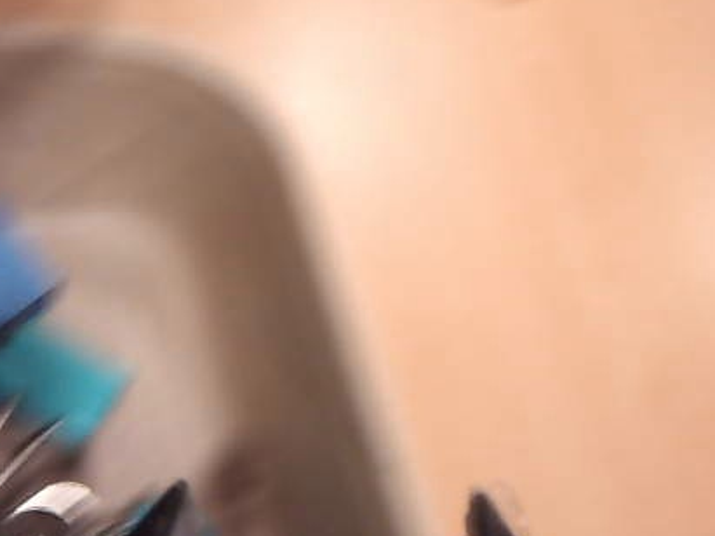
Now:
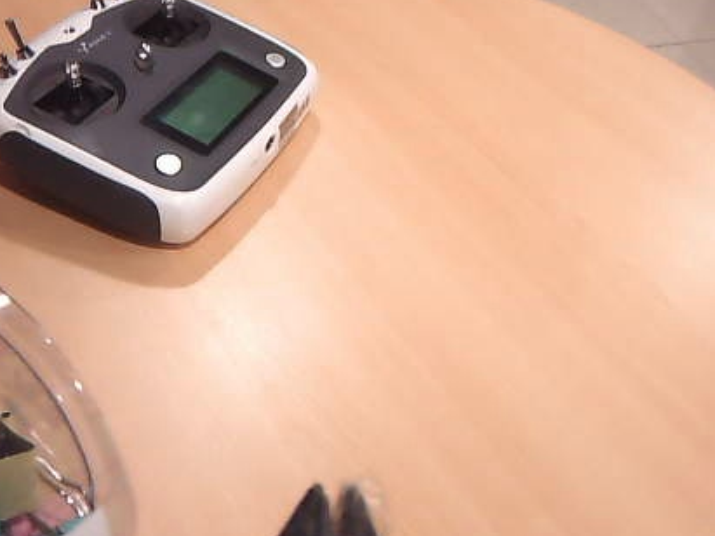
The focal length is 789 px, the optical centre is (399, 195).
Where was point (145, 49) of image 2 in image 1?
out of view
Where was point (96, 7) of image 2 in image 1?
out of view
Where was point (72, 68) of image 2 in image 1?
out of view
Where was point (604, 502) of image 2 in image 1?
out of view
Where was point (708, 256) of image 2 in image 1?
out of view
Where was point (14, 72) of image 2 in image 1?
out of view
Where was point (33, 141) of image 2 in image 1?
out of view
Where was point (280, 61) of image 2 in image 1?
out of view
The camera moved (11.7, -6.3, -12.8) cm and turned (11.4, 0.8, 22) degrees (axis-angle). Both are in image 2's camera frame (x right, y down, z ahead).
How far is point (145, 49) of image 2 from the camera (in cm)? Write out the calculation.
Match in image 1: out of view, so can't triangulate
Estimated depth ≈ 47.3 cm
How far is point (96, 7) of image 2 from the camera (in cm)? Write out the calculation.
Match in image 1: out of view, so can't triangulate
Estimated depth ≈ 50.6 cm
